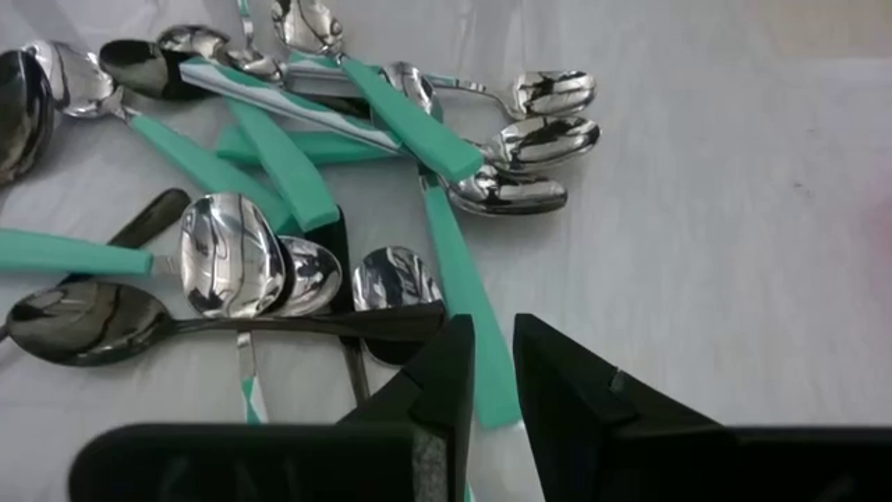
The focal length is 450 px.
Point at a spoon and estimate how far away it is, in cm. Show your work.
Location: (25, 95)
Edges: (27, 55), (27, 170)
Apparent size = 170 - 55 = 115 px
Actual size ~ 6.0 cm
Depth = focal length * actual size / apparent size = 450 * 6.0 / 115 = 23.5 cm
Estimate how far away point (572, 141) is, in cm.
22.5
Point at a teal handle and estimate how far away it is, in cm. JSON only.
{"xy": [32, 251], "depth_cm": 19.2}
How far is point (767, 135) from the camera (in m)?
0.250
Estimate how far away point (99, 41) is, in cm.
27.8
